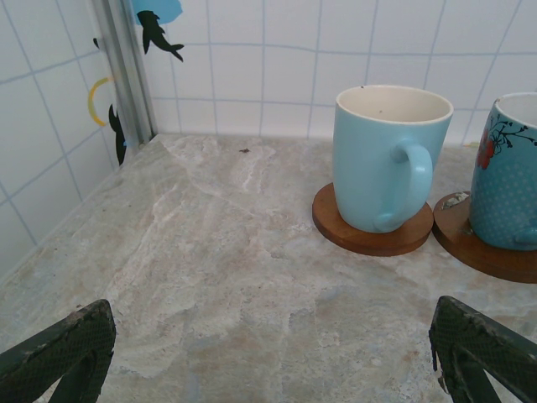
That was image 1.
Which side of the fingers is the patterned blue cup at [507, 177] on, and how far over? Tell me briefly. Just about 0.164 metres to the right.
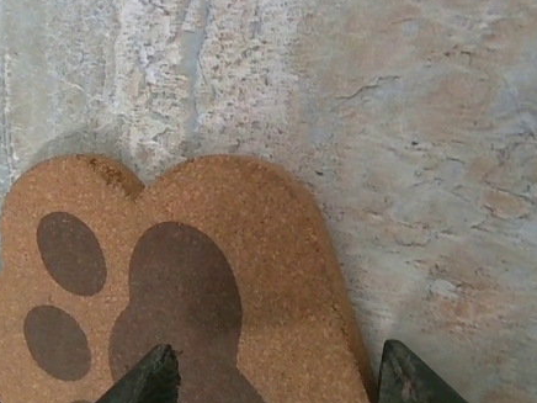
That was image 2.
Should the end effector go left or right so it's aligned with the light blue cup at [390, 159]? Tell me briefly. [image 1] I'm going with right.
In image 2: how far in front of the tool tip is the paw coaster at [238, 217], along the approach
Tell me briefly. Around 0.018 metres to go.
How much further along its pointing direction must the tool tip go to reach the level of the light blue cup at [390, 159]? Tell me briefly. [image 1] 0.141 metres.
